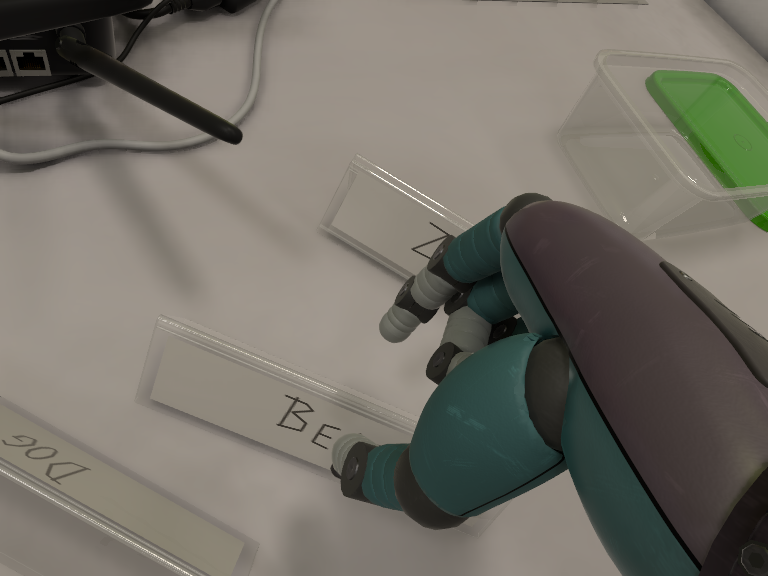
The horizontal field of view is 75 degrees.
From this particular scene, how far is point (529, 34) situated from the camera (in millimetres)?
529

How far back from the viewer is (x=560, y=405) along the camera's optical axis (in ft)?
0.299

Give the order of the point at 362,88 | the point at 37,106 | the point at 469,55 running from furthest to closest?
the point at 469,55 > the point at 362,88 > the point at 37,106

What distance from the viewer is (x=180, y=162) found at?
299mm

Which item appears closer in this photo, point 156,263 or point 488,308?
point 488,308

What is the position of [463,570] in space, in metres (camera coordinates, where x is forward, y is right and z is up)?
(0.236, 0.037, -0.133)

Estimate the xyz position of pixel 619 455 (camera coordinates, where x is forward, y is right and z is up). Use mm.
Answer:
(75, 35, -25)

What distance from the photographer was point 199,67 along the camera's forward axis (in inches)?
13.55

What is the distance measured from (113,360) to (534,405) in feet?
0.675

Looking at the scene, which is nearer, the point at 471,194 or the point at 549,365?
the point at 549,365

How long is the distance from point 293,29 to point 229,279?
239mm

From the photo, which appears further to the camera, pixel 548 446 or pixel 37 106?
pixel 37 106

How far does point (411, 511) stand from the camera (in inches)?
4.79

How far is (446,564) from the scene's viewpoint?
0.235m

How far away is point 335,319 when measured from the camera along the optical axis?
28.1 cm

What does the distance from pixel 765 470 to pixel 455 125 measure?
379 millimetres

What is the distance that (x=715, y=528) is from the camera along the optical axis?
0.063 m

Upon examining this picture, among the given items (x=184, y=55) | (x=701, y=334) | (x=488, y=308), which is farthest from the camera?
(x=184, y=55)

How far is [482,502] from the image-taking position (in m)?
0.109

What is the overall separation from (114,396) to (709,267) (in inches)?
17.69

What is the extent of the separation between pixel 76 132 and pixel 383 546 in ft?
0.907

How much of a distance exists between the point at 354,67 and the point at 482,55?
0.478ft

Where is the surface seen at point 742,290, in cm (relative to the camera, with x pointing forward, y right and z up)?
(42.5, 30.3, -0.2)
